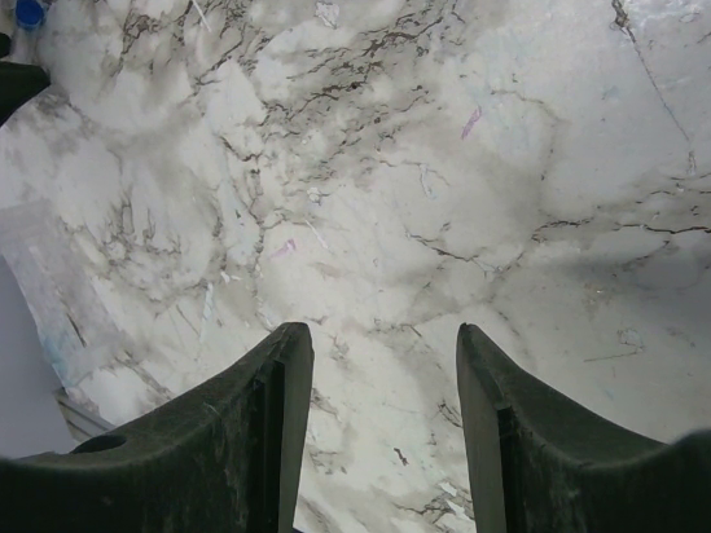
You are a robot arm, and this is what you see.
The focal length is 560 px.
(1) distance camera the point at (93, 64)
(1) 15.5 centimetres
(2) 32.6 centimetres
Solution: 2
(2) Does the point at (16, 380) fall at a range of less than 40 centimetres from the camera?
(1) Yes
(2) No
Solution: 2
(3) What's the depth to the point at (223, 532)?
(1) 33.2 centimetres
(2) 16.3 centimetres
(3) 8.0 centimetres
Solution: 3
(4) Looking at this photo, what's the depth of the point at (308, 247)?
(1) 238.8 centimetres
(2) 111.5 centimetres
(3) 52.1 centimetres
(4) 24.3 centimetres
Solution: 4
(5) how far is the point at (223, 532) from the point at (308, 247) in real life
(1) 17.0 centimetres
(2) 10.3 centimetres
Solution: 1
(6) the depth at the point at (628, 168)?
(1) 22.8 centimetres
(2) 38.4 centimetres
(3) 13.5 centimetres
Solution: 3
